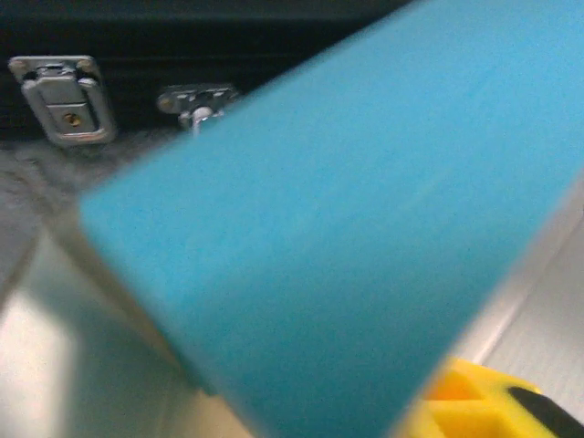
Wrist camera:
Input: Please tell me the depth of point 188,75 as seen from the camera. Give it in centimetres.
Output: around 14.4 centimetres
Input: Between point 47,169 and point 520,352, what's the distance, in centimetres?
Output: around 22.4 centimetres
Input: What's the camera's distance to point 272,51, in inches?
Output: around 5.8 inches
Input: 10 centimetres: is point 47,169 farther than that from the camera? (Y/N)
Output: Y
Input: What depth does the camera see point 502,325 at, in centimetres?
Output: around 16.1 centimetres
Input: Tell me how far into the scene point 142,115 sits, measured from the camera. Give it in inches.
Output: around 6.1 inches
